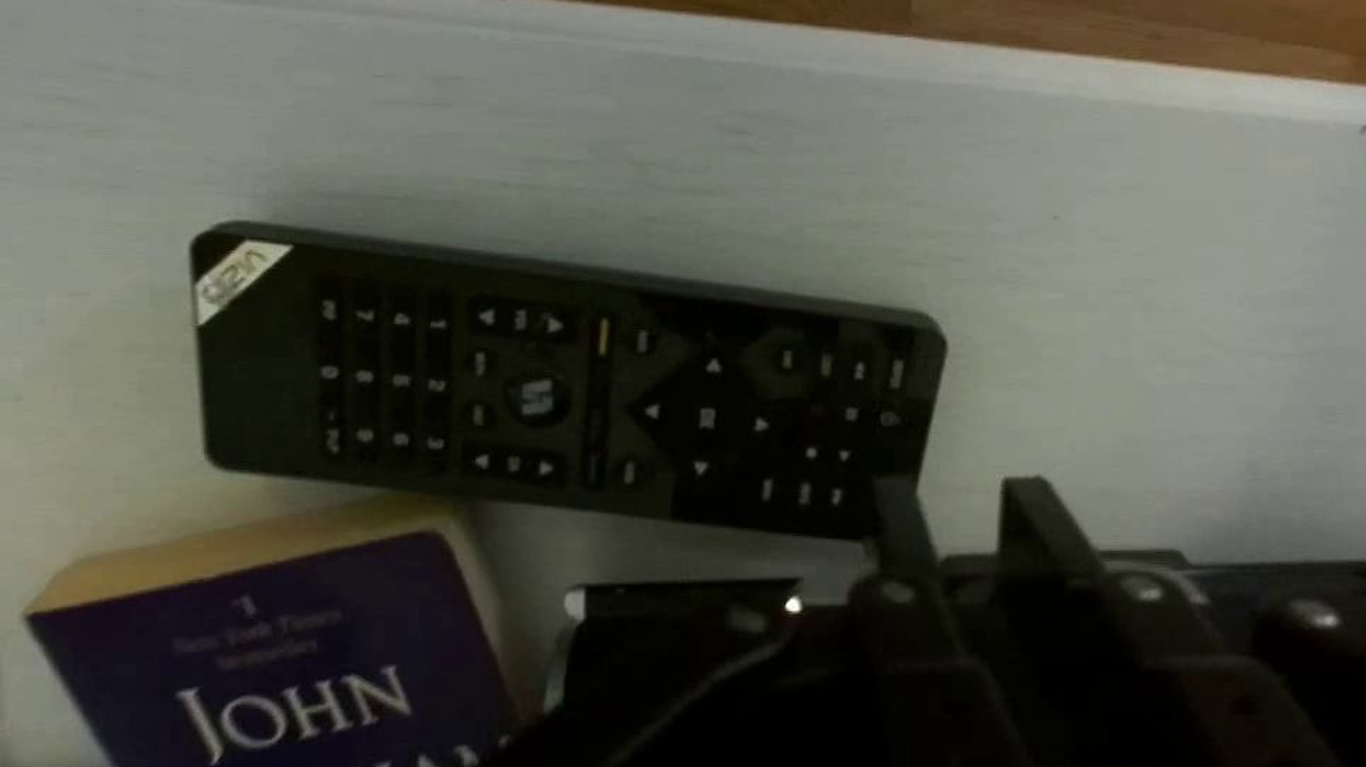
the black remote located at <414, 367> width estimate: 55 mm
the black remote located at <414, 367> tip-to-tip length: 159 mm
depth of the black remote located at <414, 367>: 225 mm
